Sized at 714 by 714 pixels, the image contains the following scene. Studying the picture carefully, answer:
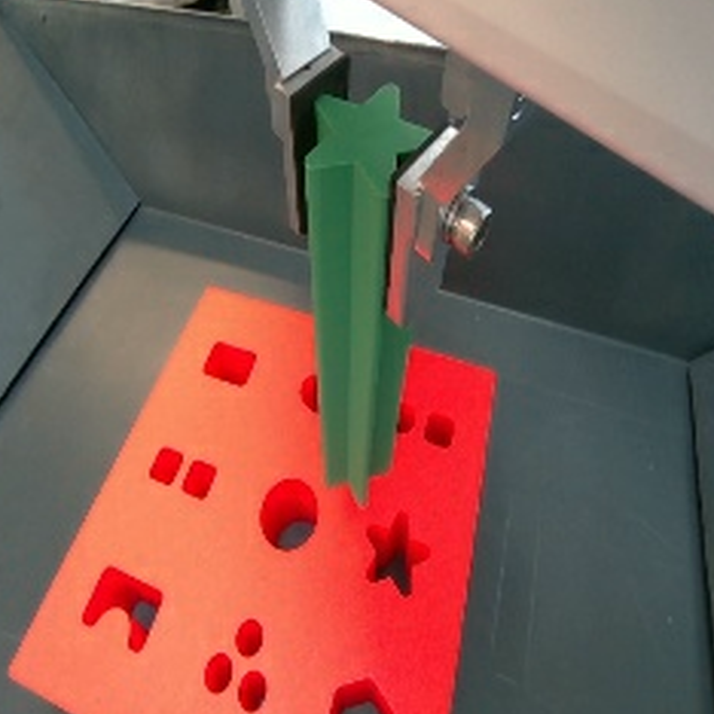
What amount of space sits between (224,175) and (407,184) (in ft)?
1.23

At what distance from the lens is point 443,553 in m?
0.27

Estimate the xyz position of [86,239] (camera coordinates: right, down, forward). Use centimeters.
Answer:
(-26.5, -8.7, 45.2)

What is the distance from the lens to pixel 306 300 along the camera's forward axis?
433mm

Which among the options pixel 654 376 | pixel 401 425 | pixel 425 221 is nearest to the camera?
pixel 425 221

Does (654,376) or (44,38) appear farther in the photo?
(44,38)

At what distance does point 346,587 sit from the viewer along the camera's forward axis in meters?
0.27

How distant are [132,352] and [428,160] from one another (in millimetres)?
367

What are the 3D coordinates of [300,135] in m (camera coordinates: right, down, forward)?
(-0.016, -0.046, 0.129)

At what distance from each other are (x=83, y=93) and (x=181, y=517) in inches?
13.88

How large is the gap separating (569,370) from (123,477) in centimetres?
33.8

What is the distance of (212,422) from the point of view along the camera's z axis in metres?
0.32

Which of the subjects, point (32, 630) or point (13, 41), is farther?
point (13, 41)

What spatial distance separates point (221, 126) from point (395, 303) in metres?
0.34

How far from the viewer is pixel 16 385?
39.2cm

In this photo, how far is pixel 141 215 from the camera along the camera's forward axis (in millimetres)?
494

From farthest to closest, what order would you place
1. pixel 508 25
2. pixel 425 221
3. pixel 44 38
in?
1. pixel 44 38
2. pixel 425 221
3. pixel 508 25

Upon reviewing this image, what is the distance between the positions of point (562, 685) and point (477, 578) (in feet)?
0.21

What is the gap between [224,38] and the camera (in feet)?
1.22

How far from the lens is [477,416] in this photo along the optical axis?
316 millimetres

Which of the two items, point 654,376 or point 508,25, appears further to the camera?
point 654,376

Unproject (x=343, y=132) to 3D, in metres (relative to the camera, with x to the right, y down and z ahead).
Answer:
(-0.004, -0.045, 0.126)

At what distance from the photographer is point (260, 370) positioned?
335 millimetres
